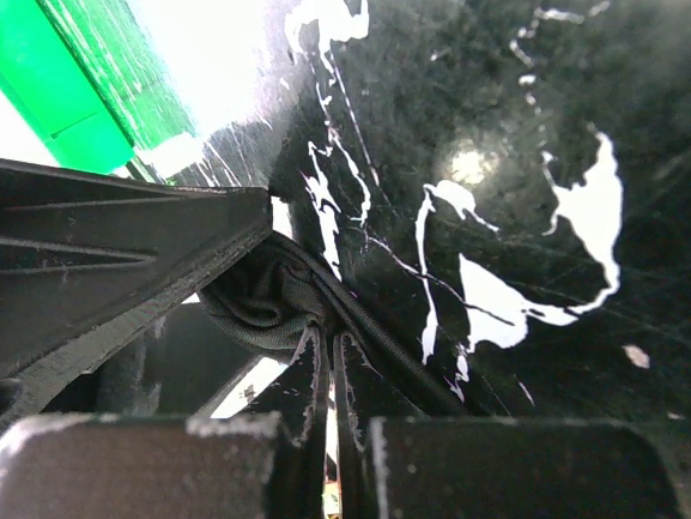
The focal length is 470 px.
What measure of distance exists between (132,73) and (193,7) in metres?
0.13

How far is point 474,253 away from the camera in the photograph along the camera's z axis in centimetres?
6.7

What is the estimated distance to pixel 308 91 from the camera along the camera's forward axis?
80 mm

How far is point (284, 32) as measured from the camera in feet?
0.25

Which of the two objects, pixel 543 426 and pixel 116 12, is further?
pixel 116 12

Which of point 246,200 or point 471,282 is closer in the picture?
point 471,282

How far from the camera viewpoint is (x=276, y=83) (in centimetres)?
8.9

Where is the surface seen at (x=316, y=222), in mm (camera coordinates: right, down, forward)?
(-7, -9, 118)

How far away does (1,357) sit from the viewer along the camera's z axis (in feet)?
0.34

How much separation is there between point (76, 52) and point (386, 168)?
14.97 inches

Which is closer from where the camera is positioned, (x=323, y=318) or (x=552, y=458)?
(x=552, y=458)

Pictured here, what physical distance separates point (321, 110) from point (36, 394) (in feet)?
0.29

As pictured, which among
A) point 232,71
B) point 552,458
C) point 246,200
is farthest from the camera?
point 246,200

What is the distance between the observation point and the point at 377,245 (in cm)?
9.4

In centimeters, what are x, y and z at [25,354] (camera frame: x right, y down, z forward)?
(-6.7, 2.0, 9.5)

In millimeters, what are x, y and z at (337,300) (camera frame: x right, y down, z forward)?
(-2, 12, 135)

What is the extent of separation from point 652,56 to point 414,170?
0.04m

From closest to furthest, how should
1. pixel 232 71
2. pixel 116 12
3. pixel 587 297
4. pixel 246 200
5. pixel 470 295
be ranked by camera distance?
pixel 587 297 < pixel 470 295 < pixel 232 71 < pixel 246 200 < pixel 116 12

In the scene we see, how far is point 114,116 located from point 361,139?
40.3cm

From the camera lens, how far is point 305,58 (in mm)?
74

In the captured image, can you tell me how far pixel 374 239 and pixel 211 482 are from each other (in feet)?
0.22

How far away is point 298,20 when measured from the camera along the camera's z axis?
6.9cm

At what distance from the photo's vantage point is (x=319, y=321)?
141mm
